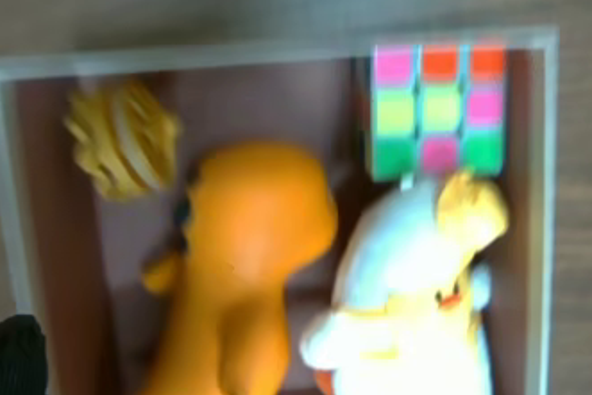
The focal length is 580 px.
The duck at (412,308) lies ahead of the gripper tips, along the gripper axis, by 11 cm.
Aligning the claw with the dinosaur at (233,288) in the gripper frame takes 4 cm to the left and 9 cm down.
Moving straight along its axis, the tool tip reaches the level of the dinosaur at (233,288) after 12 cm.
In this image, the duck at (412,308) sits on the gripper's right.
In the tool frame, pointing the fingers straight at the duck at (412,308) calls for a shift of 3 cm to the right and 9 cm down.
